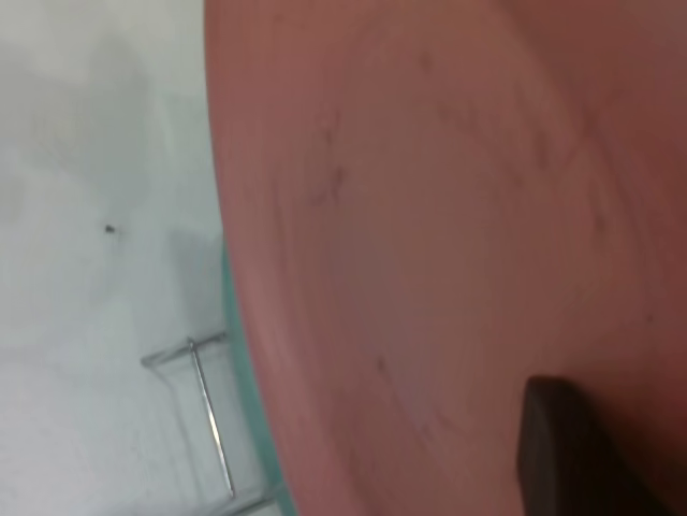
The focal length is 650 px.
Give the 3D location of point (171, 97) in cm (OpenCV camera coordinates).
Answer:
(-10.0, -10.0, 39.5)

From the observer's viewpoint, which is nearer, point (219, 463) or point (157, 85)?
point (219, 463)

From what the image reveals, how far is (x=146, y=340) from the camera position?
0.342 m

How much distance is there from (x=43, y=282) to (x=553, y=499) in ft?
0.996

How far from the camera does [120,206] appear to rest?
361 millimetres

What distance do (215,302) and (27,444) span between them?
11.3 centimetres

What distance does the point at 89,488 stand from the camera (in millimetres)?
309

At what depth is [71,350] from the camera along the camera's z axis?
0.327m

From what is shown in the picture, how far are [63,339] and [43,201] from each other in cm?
7.6

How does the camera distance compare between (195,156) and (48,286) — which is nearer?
(48,286)

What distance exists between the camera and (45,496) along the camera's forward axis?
0.302 metres

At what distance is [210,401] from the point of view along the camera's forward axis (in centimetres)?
34.2

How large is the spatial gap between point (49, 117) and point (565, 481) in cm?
35.2

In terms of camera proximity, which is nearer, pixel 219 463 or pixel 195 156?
pixel 219 463

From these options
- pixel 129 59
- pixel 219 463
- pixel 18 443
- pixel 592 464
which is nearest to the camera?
pixel 592 464

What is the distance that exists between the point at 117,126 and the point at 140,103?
0.021m

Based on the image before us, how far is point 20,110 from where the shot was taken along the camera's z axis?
361 mm

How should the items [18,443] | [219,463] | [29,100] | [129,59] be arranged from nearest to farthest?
[18,443]
[219,463]
[29,100]
[129,59]

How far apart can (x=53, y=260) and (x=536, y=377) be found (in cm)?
28.4

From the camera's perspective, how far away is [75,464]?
1.019 ft

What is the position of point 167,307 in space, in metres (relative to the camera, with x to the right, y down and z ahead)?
(-0.091, 0.024, 0.351)

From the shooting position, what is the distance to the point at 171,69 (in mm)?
402

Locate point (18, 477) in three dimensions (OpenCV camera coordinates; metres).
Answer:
(-0.146, 0.098, 0.300)
